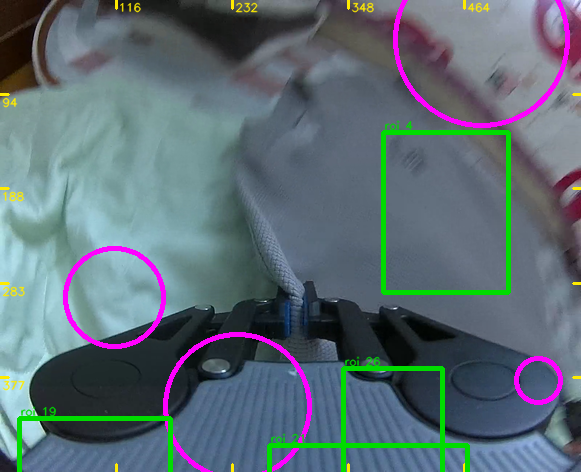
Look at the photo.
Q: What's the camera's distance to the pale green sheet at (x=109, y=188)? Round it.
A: Looks like 19 cm.
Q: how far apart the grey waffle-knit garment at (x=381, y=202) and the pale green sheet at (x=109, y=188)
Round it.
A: Looks like 29 cm.
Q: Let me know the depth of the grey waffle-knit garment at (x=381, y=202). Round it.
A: The depth is 31 cm.
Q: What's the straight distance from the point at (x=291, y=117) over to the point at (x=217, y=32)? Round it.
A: approx 16 cm
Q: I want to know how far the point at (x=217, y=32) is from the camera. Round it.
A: 28 cm.
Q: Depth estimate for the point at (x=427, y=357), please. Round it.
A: Looks like 6 cm.
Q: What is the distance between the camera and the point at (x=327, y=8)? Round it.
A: Its depth is about 48 cm.
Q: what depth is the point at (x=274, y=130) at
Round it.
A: Estimated at 32 cm.
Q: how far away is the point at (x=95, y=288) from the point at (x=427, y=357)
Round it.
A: About 19 cm apart.
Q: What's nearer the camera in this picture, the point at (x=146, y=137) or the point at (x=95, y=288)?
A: The point at (x=95, y=288) is closest.
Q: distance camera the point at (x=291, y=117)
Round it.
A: Maybe 34 cm.
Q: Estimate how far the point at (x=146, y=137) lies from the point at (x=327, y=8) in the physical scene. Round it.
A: Roughly 55 cm in a straight line.
